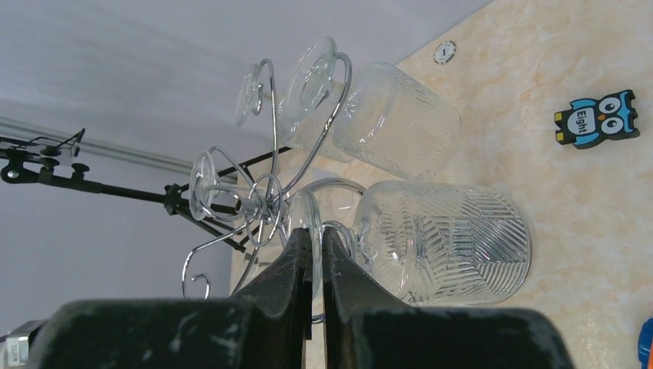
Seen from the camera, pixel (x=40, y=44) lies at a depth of 57.6 centimeters.
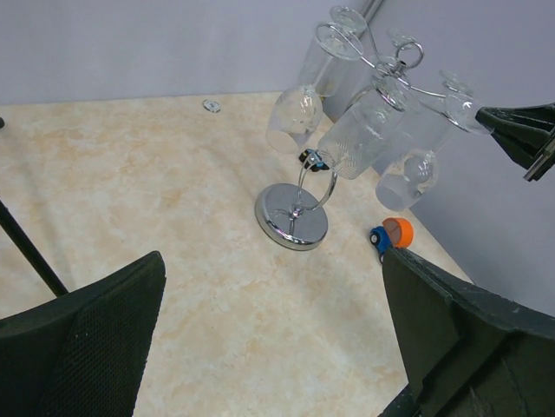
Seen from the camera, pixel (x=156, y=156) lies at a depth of 67.2 centimeters.
